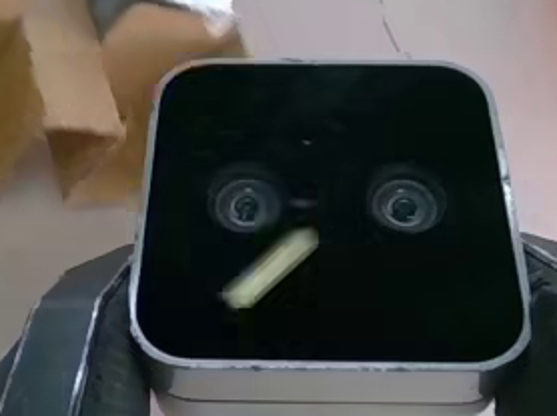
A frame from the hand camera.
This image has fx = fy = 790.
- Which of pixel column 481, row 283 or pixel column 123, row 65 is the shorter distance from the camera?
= pixel column 481, row 283
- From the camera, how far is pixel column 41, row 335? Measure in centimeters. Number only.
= 7.3
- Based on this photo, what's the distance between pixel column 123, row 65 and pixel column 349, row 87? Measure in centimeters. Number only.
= 7.7
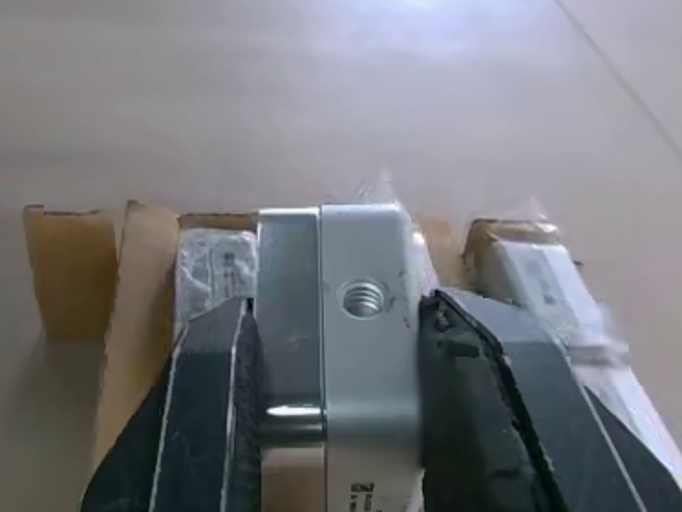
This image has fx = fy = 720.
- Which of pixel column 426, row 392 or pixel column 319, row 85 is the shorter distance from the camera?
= pixel column 426, row 392
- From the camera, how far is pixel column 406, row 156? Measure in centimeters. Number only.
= 31.7
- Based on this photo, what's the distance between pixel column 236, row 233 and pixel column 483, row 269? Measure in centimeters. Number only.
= 7.4
